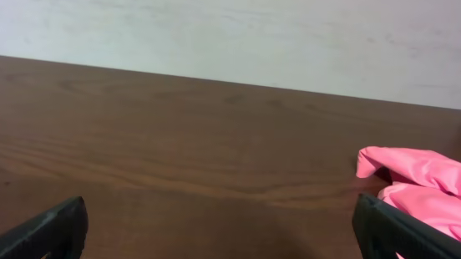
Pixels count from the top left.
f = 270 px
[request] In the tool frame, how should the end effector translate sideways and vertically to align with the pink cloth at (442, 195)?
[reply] right by 23.2 centimetres, down by 11.8 centimetres
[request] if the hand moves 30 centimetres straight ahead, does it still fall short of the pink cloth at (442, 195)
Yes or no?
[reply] no
